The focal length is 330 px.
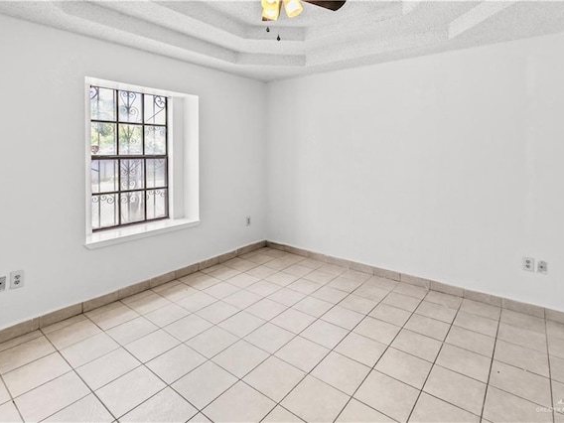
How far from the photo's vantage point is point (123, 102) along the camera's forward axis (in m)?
3.39

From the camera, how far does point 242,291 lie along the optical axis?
3.44 meters

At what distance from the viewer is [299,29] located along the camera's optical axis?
3.29m

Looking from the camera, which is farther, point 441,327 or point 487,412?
point 441,327

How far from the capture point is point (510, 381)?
2126mm

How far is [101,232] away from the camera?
3.26 m

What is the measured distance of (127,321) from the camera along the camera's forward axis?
9.17ft

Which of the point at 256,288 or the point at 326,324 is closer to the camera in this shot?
the point at 326,324

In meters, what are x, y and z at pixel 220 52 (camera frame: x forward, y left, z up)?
(3.50, 0.65, 1.68)

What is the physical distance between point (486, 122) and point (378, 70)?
1246 millimetres

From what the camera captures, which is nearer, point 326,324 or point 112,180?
point 326,324

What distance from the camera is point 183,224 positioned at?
12.3 feet

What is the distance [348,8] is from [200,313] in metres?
2.91

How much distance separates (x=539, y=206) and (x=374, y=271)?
1.69 m

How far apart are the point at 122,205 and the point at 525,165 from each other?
3.84m

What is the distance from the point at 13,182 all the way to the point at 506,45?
13.7 feet

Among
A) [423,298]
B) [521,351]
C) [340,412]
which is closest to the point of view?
[340,412]

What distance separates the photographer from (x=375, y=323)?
9.31 ft

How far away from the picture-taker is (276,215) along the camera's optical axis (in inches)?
192

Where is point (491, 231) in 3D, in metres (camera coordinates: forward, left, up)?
(3.17, -1.95, -0.19)

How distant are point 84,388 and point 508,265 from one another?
349cm

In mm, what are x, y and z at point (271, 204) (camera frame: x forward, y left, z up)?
(4908, 158, 110)

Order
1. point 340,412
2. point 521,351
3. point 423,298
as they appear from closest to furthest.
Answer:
point 340,412
point 521,351
point 423,298
